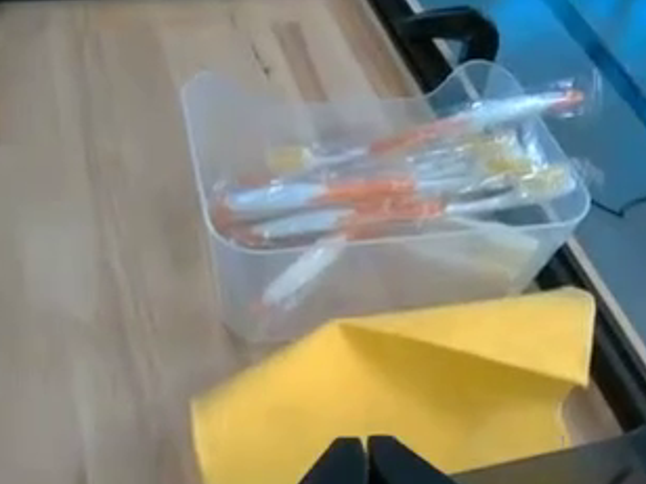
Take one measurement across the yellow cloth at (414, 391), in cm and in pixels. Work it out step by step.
Real span ≈ 20.0 cm
Edge pixels: (196, 444), (590, 350)
Span in the image = √((590 - 196)² + (444 - 350)²) = 405 px
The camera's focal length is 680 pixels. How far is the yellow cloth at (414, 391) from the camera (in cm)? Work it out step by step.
Depth = focal length × real span / span in the image = 680 × 20.0 / 405 = 33.6 cm
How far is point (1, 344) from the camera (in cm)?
35.3
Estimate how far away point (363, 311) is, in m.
0.377
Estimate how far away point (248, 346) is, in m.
0.371
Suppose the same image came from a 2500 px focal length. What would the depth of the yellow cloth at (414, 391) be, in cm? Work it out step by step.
Depth = focal length × real span / span in the image = 2500 × 20.0 / 405 = 123.5 cm
